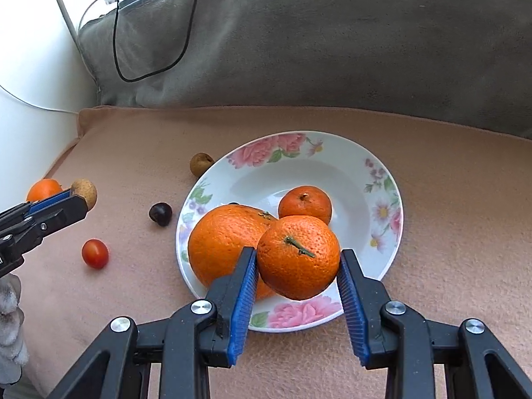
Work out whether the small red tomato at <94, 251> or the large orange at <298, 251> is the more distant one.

The small red tomato is more distant.

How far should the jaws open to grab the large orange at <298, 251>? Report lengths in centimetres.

Around 3.4 centimetres, I'd say.

